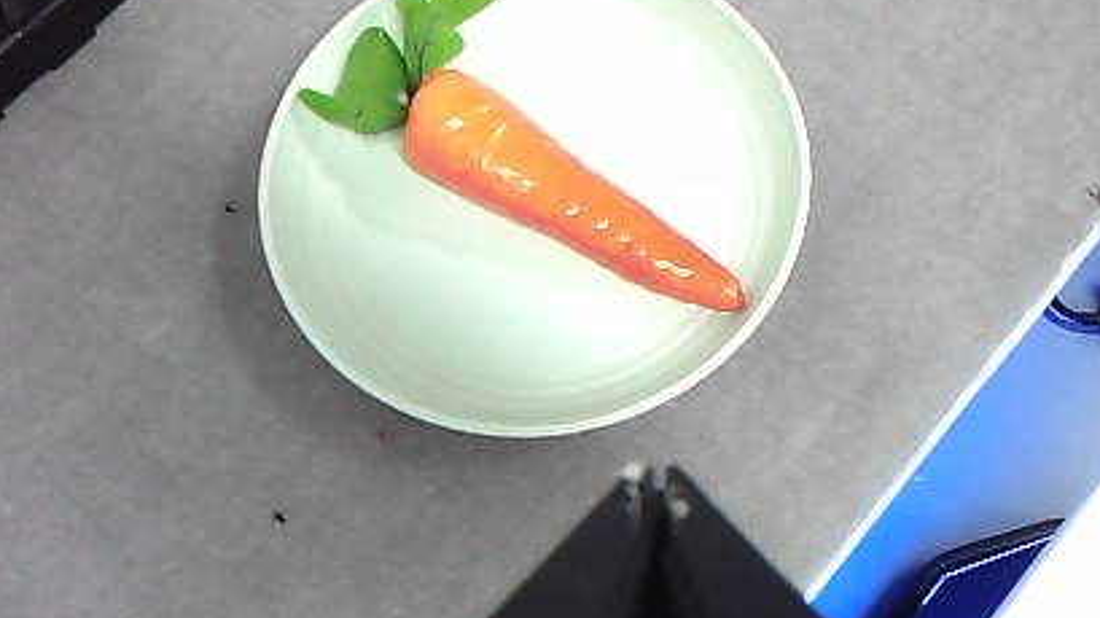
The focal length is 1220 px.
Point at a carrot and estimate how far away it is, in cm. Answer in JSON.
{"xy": [477, 141], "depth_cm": 44.9}
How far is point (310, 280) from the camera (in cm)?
43.9
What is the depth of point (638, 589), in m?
0.107
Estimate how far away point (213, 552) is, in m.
0.419
